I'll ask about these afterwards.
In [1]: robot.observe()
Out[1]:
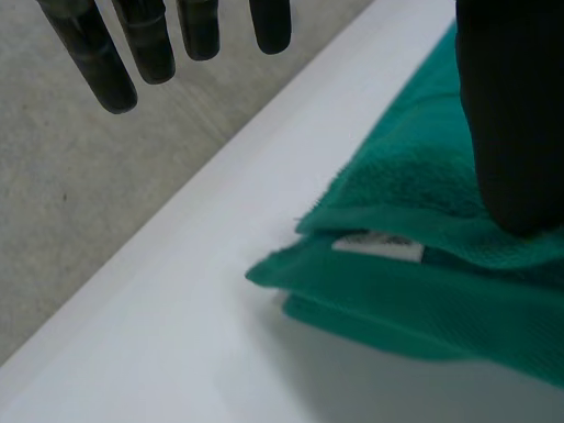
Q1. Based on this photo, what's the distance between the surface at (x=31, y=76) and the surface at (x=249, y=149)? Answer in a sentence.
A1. Taking depth into account, the surface at (x=31, y=76) and the surface at (x=249, y=149) are 28.8 cm apart.

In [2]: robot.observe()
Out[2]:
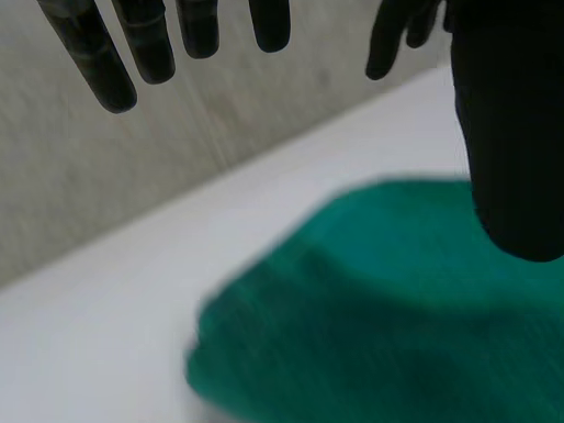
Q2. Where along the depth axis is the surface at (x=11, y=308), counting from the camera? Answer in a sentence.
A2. Looking through the camera, the surface at (x=11, y=308) is about 52.6 cm away.

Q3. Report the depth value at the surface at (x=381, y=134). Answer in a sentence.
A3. The range from the camera to the surface at (x=381, y=134) is 56.5 cm.

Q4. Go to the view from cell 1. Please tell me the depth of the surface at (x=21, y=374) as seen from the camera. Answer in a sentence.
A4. Seen from the camera, the surface at (x=21, y=374) lies at a depth of 48.2 cm.

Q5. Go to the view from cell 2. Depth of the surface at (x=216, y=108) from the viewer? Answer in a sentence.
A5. The distance between the lens and the surface at (x=216, y=108) is 66.2 cm.

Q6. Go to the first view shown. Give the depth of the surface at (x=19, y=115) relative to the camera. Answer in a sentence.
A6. The distance from the camera to the surface at (x=19, y=115) is 52.7 cm.

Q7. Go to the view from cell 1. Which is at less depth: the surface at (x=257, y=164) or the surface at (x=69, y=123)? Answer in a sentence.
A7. Comparing the surface at (x=257, y=164) with the surface at (x=69, y=123), the nearer to the camera is the surface at (x=257, y=164).

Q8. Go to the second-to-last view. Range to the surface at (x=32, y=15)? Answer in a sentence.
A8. Seen from the camera, the surface at (x=32, y=15) lies at a depth of 51.5 cm.

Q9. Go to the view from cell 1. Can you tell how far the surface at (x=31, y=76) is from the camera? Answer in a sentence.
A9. The surface at (x=31, y=76) has a depth from the camera of 52.5 cm.

